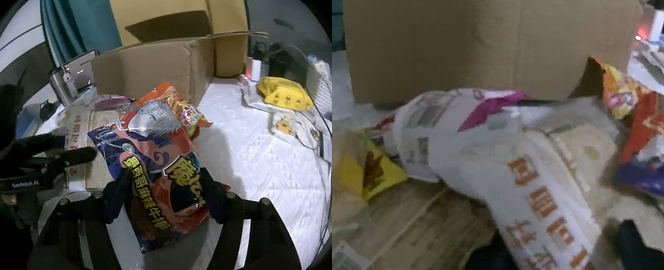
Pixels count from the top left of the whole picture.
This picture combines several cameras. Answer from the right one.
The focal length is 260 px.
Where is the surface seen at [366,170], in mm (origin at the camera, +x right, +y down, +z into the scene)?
(-93, 21, 164)

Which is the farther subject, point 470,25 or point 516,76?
point 516,76

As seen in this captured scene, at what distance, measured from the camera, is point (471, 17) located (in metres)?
0.190

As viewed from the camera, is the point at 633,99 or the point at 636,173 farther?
the point at 633,99

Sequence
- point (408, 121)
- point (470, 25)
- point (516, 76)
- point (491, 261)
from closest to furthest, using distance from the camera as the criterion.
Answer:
point (491, 261), point (408, 121), point (470, 25), point (516, 76)

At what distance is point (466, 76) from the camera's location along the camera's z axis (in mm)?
215

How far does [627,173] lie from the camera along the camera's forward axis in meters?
0.110

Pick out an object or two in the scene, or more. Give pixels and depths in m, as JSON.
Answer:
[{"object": "cardboard box", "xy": [491, 31], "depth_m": 0.197}, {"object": "white bread pack", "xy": [551, 224], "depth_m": 0.098}]

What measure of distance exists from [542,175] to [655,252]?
0.055 metres

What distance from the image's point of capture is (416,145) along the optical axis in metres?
0.148

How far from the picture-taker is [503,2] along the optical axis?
0.609 feet

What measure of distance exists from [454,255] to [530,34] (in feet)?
0.547

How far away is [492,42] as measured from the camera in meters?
0.201

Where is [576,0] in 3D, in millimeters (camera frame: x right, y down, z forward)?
(56, -110, 184)

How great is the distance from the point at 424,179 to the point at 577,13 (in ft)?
0.546

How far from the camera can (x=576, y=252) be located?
0.305ft

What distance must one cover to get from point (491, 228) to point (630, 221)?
66 mm

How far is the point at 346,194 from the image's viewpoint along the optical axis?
0.125 meters
